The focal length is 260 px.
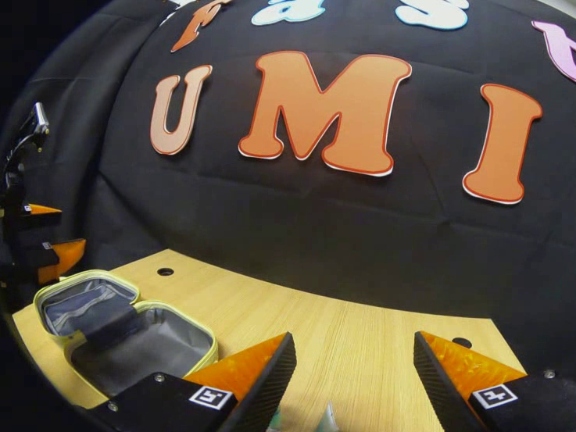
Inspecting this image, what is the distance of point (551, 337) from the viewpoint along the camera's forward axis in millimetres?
355

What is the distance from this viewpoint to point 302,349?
435 mm

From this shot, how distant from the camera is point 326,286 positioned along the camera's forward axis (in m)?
0.615

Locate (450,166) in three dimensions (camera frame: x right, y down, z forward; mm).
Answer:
(311, -116, 414)

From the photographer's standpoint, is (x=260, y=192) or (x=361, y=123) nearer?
(x=361, y=123)

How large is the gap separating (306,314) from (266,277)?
175 millimetres

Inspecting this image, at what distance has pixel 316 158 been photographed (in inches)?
20.39

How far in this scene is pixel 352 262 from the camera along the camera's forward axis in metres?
0.564

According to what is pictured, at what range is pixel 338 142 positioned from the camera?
0.488 meters

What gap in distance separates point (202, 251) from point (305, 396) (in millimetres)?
550

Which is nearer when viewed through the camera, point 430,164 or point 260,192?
point 430,164

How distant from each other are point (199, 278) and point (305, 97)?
58.9 centimetres

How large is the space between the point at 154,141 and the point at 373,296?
0.833 metres

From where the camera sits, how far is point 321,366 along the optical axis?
38.6 centimetres

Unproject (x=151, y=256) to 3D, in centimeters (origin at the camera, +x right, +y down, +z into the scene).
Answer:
(-47.5, 14.3, 75.9)

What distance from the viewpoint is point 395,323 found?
516 mm

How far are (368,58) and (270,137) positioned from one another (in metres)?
0.294

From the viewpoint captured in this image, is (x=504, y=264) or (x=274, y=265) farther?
(x=274, y=265)

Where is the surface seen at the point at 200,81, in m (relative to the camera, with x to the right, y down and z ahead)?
(-0.277, -0.421, 0.593)

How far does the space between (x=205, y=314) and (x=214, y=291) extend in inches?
4.08

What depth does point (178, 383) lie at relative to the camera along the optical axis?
7.5 centimetres
